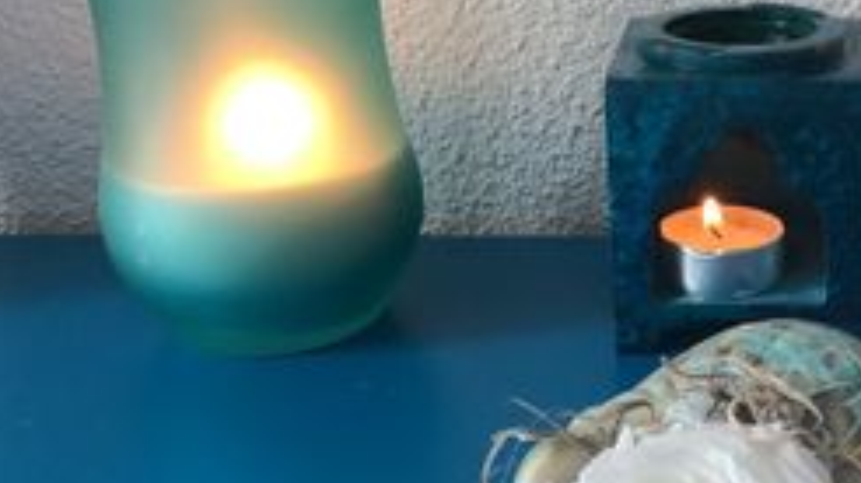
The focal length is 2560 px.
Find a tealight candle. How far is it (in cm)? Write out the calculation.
Location: (726, 250)
Opposite edges: (663, 236), (782, 260)
Size in pixels = sqrt((782 - 663)^2 + (260 - 236)^2) = 121 px
Physical size ≈ 3.9 cm
Depth = focal length * physical size / size in pixels = 2560 * 3.9 / 121 = 82.5 cm
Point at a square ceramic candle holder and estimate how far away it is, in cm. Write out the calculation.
Location: (743, 162)
Opposite edges: (712, 330), (764, 5)
Size in pixels = sqrt((764 - 712)^2 + (330 - 5)^2) = 329 px
Physical size ≈ 10.3 cm
Depth = focal length * physical size / size in pixels = 2560 * 10.3 / 329 = 80.1 cm
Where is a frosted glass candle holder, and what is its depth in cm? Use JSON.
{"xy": [246, 113], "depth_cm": 78.4}
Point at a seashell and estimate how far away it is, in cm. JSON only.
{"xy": [810, 407], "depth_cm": 64.3}
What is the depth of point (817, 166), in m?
0.79
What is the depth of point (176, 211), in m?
0.78
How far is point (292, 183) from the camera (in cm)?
78.6
